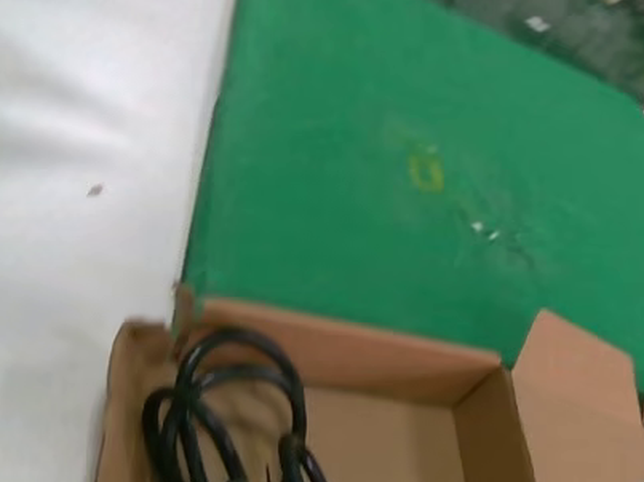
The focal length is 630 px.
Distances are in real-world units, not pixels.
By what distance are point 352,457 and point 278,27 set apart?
0.38 metres

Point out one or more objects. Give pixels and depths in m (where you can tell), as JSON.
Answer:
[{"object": "cord", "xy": [296, 407]}, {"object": "box wall", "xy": [477, 476], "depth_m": 0.348}]

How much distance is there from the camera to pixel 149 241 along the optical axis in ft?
1.24

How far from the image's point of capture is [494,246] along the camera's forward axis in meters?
0.50

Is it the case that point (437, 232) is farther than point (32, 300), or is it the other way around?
point (437, 232)

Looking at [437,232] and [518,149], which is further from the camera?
[518,149]

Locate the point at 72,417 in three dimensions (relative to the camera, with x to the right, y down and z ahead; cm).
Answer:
(-11.4, 8.2, 30.2)

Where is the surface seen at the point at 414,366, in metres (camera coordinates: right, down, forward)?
(0.052, 0.070, 0.346)

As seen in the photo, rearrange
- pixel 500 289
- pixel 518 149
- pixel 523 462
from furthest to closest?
pixel 518 149 > pixel 500 289 > pixel 523 462

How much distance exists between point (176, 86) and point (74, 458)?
0.27 meters

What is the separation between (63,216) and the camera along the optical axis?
365mm

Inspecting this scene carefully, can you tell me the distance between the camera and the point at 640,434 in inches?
17.04

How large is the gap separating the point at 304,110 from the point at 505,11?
2866mm

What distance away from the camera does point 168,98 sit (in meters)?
0.46

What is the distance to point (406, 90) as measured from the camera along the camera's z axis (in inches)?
22.97

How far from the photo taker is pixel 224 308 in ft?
0.98

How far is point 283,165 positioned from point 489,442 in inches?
9.23

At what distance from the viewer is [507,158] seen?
1.929 feet
